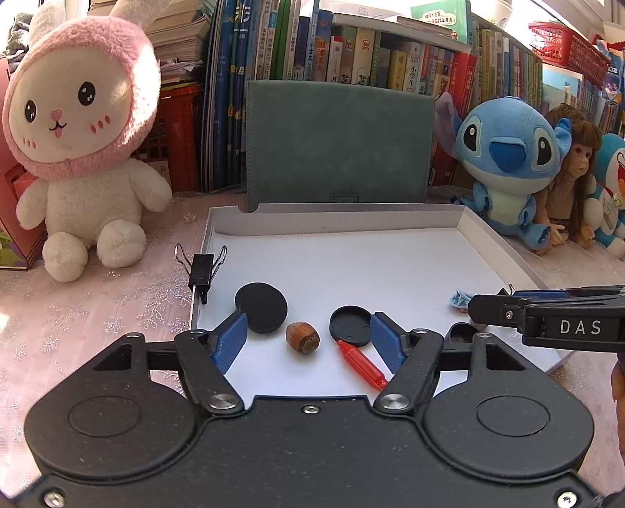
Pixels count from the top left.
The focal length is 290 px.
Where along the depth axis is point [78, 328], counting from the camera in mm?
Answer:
Estimated at 169 millimeters.
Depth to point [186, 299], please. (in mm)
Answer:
It's about 212 millimeters away.
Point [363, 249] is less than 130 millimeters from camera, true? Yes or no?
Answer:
no
